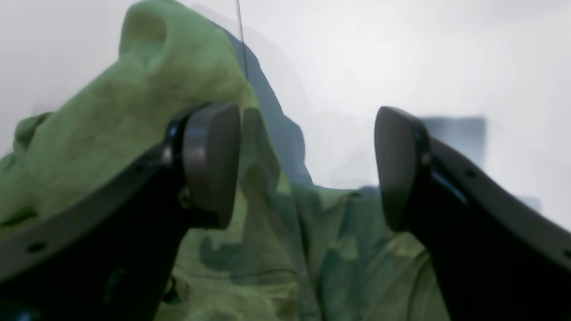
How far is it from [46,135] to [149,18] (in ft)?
0.289

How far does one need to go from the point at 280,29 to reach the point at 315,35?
1.8 cm

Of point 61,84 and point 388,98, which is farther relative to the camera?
point 61,84

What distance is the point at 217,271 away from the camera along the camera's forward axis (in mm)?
151

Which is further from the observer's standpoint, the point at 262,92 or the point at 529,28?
the point at 262,92

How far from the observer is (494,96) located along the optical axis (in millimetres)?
115

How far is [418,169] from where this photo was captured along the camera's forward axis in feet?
0.249

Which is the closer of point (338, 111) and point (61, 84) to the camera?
point (338, 111)

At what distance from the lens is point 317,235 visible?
0.459 ft

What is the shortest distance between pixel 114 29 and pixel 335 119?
142 millimetres

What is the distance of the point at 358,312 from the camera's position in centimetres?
14.4

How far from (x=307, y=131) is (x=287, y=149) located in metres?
0.014

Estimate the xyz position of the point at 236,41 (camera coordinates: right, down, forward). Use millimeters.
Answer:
(-25, -62, 150)

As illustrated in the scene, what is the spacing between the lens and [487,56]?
113 mm

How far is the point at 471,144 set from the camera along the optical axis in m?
0.122

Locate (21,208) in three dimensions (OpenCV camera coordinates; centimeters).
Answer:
(-15.4, 2.8, 17.9)

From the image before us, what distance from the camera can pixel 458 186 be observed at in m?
0.067

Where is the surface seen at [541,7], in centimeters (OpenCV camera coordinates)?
(10.0, -6.0, 10.3)

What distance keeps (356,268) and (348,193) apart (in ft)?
0.117

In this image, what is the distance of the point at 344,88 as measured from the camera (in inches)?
5.34
